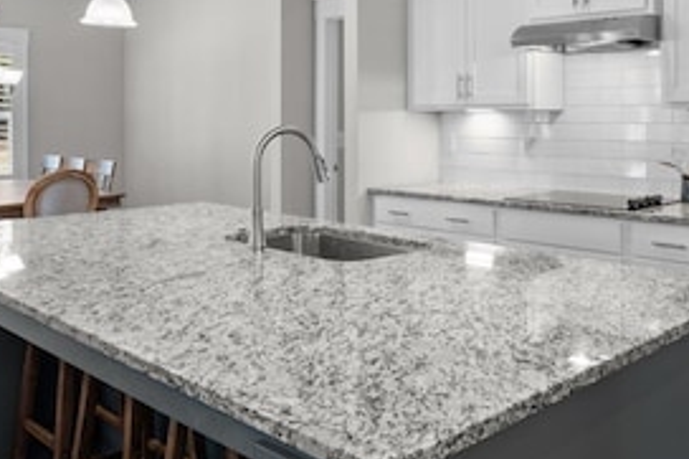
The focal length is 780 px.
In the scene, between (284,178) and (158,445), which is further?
(284,178)

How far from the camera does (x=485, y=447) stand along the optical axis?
121 centimetres

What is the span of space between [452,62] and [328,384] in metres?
3.51

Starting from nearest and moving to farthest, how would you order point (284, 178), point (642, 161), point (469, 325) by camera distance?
point (469, 325), point (642, 161), point (284, 178)

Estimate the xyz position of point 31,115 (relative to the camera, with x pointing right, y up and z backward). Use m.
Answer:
(-3.09, 1.21, -8.55)

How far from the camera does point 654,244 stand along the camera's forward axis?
323 centimetres

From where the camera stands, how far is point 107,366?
5.86 ft

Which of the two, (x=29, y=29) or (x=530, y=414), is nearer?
(x=530, y=414)

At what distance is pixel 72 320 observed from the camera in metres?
1.76

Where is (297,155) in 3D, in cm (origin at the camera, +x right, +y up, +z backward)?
(-31, 55, -576)

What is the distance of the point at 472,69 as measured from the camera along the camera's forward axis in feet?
14.4

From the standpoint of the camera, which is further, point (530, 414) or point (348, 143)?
point (348, 143)

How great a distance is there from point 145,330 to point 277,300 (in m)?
0.30

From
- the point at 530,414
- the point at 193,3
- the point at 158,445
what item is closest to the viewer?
the point at 530,414

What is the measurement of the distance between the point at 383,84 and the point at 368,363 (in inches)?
138

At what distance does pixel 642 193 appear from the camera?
12.6 feet

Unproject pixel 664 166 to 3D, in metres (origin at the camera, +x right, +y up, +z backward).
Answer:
(1.62, 0.31, -3.71)

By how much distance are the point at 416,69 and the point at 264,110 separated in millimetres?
2456

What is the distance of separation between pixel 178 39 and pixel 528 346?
723cm

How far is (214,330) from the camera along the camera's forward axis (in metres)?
1.62

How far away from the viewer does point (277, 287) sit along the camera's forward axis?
1.97 m

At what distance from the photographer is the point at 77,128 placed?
8829 mm

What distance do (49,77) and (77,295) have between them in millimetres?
7247
